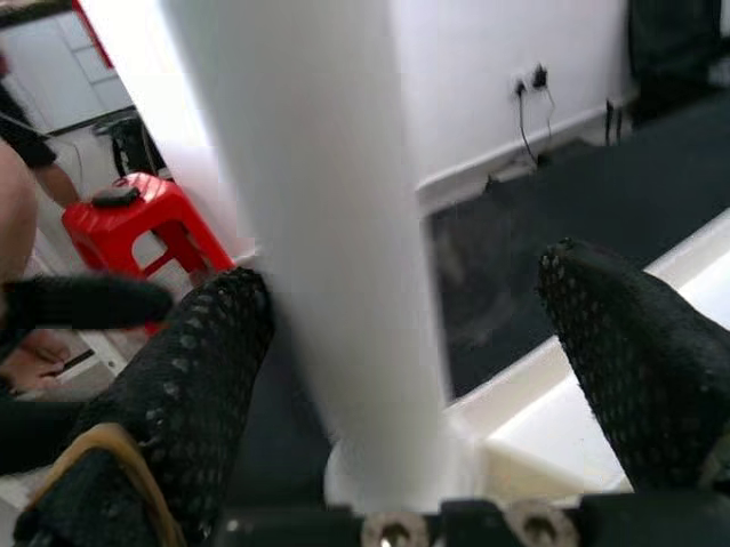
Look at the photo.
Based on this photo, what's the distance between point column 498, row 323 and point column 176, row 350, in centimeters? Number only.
23.3
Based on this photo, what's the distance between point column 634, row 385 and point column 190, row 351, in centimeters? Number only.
6.5
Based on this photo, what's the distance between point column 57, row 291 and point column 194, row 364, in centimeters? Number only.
17.2
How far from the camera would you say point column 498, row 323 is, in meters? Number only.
0.274
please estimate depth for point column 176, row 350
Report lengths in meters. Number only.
0.067
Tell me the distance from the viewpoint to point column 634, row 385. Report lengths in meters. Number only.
0.067
